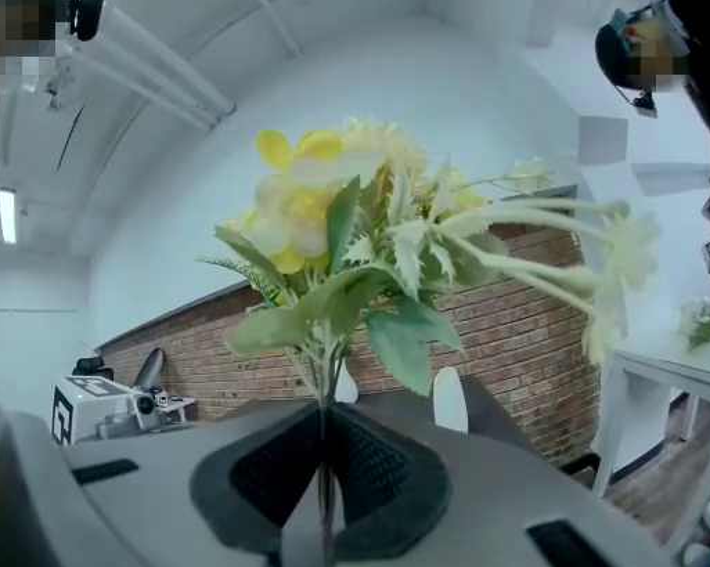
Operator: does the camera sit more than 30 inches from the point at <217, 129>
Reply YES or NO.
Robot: YES
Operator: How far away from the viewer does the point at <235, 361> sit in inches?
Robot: 43.5 inches
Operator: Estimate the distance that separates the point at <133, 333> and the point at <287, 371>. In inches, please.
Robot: 83.2 inches
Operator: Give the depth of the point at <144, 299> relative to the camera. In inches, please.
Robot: 49.4 inches
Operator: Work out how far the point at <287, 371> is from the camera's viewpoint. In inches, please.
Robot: 40.0 inches
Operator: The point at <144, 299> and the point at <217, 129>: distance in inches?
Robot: 60.1 inches
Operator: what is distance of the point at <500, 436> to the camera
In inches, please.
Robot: 15.3 inches
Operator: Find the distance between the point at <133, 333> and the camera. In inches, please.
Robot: 59.0 inches
